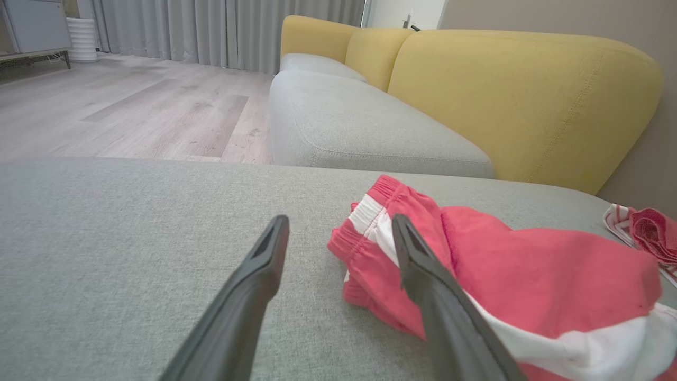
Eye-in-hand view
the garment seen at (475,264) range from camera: 16.0 centimeters
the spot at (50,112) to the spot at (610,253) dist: 200.4 centimeters
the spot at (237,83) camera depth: 247.6 centimeters
